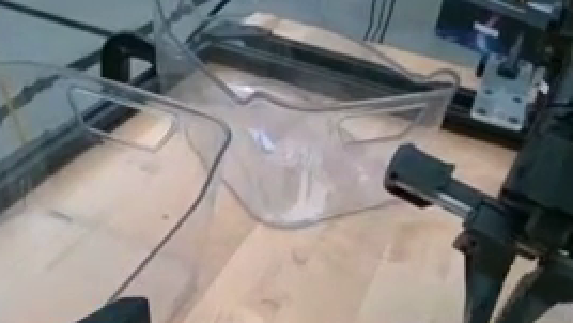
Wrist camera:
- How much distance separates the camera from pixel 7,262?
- 0.436 m.
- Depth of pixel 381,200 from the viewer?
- 0.546 m.
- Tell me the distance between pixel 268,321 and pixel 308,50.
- 0.411 m.
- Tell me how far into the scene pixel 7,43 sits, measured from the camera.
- 2.652 m.
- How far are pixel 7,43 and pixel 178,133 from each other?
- 2.302 m.
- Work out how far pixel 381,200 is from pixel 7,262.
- 0.276 m.
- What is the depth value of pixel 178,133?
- 0.604 m.
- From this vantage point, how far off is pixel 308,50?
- 0.769 m.
